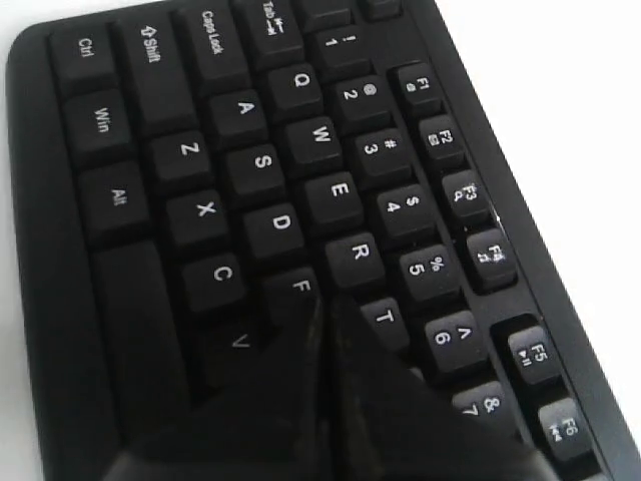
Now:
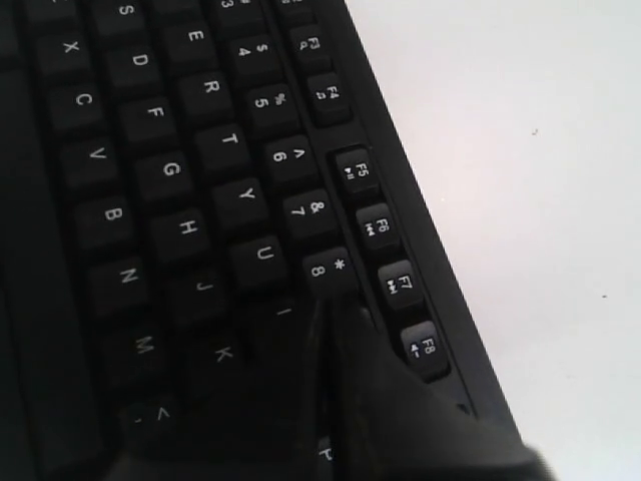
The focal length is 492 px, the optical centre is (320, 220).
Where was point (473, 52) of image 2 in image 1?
[620, 174]
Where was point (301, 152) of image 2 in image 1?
[467, 332]
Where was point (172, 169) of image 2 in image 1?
hidden
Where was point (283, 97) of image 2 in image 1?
[440, 262]
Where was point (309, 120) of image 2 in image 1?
[468, 286]
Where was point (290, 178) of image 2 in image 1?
[457, 367]
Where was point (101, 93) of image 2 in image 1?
[239, 263]
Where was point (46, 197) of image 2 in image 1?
[185, 400]
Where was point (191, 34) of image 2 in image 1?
[334, 188]
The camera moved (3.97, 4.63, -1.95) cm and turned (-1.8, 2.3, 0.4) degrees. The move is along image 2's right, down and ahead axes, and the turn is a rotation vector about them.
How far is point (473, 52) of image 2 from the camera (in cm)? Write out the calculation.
Same point in image 1: (620, 174)
Lens distortion: small
Without the rotation = (620, 174) rotated by (1.8, -2.3, -0.4) degrees = (594, 158)
Parallax in x = 594 − 473 = 121 px
Pixels from centre = 594 − 320 = 274 px
Depth = (focal length × move right − pixels from centre × move ahead) / parallax = (492 × 3.97 − 274 × (-1.95)) / 121 = (1953.24 − (-534.3)) / 121 = 2487.54 / 121 = 20.6 cm
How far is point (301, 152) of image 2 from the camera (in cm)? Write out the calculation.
Same point in image 1: (467, 332)
Lens distortion: small
Without the rotation = (467, 332) rotated by (1.8, -2.3, -0.4) degrees = (446, 314)
Parallax in y = 314 − 152 = 162 px
Pixels from centre = 314 − 220 = 94 px
Depth = (focal length × move down − pixels from centre × move ahead) / parallax = (492 × 4.63 − 94 × (-1.95)) / 162 = (2277.96 − (-183.3)) / 162 = 2461.26 / 162 = 15.2 cm
